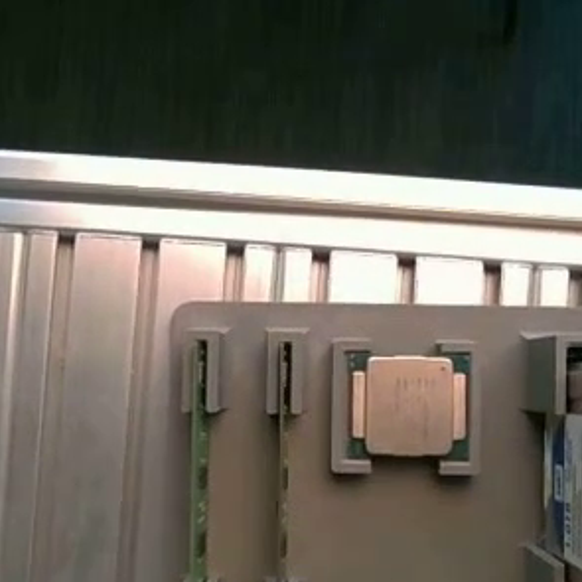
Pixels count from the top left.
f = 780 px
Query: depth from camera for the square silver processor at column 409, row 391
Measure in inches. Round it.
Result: 13 in.
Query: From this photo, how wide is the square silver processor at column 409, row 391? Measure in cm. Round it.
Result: 4 cm.
